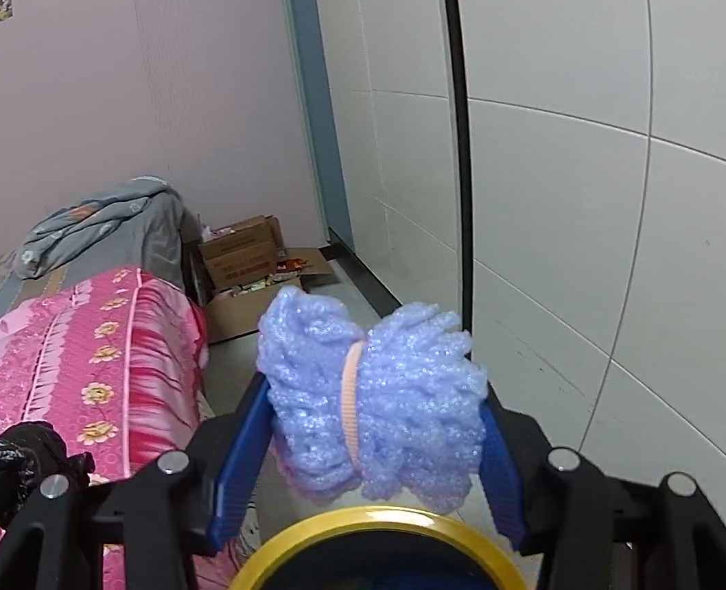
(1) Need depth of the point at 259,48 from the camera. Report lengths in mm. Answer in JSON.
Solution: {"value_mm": 1461}
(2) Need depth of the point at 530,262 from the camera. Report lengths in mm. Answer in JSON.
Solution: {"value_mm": 646}
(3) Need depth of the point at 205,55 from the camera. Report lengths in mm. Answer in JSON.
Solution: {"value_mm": 1397}
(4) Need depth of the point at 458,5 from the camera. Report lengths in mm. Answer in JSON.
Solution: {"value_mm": 562}
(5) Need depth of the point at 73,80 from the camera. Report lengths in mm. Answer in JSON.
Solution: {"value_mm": 1229}
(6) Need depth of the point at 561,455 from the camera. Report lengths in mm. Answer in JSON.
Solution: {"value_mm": 76}
